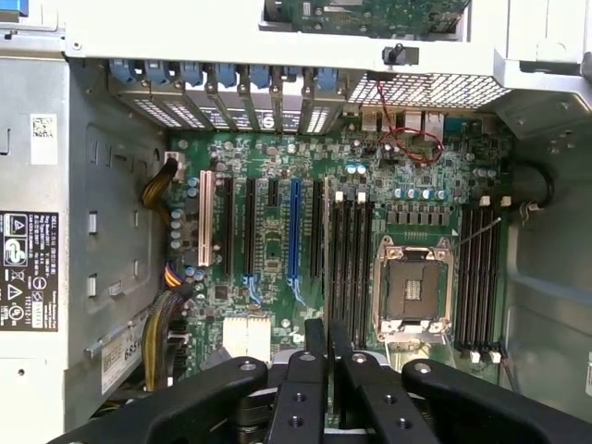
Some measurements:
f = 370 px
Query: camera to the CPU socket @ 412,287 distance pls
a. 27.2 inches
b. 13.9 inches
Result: b
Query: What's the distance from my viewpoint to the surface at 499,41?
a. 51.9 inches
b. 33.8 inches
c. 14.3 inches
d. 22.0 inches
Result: c
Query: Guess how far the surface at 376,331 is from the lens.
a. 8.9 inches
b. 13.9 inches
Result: b
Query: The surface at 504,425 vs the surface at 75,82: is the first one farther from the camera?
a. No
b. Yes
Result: a
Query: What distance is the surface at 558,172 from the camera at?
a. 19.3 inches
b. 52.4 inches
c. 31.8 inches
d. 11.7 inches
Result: d
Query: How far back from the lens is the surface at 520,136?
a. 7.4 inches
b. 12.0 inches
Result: b
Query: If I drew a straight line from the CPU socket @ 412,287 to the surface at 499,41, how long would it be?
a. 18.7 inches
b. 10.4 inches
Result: b
